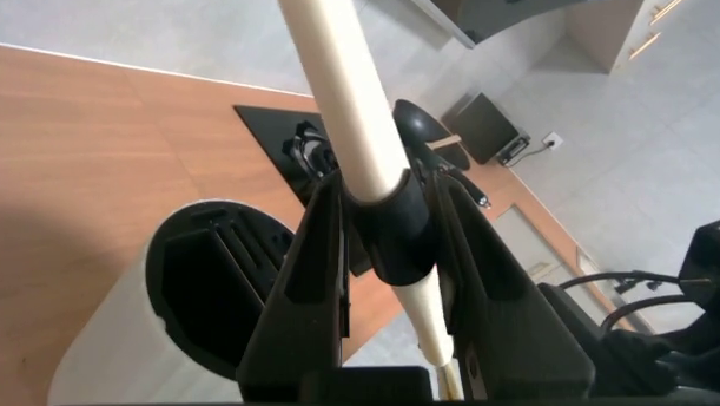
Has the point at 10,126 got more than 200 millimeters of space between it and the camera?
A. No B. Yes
B.
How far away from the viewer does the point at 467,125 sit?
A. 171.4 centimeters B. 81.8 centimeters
A.
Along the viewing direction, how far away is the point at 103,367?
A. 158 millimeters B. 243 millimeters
B.
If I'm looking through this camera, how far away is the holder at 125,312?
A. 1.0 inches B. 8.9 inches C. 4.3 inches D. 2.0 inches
B.
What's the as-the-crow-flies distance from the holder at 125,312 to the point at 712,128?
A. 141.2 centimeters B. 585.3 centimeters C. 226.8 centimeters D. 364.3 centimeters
C.
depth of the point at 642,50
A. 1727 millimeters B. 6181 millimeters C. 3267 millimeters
A.
